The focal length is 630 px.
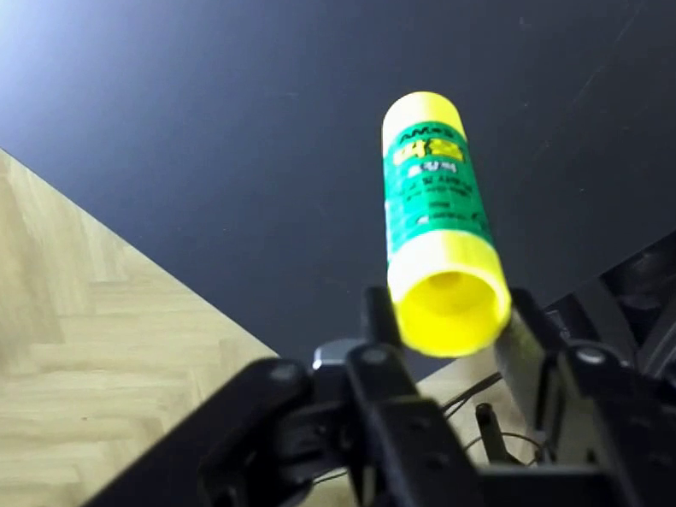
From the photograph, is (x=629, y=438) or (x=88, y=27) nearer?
(x=629, y=438)

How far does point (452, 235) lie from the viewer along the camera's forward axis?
15.5 cm

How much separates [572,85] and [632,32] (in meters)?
0.043

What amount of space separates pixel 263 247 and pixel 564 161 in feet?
0.704

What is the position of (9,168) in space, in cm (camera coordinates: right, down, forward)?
(-62.1, -16.0, 118.8)

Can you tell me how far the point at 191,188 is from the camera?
417 millimetres

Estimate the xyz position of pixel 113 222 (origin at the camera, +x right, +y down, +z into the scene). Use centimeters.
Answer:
(-15.4, -2.1, 43.1)

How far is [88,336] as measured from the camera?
1449mm

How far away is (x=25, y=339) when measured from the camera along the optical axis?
1.439m

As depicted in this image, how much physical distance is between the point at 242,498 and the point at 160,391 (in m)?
1.565

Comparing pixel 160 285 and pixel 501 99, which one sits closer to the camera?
pixel 501 99

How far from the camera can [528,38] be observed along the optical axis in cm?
37.0

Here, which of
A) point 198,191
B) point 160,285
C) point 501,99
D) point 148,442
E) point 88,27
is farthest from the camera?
point 148,442

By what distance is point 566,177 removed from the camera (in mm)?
429

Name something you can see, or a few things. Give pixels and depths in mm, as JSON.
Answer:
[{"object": "glue stick", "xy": [436, 200], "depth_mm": 167}, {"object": "black table", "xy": [196, 154], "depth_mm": 403}]

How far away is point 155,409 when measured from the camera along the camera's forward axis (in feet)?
5.291

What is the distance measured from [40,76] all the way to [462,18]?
248 mm

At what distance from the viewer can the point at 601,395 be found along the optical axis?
0.107 meters
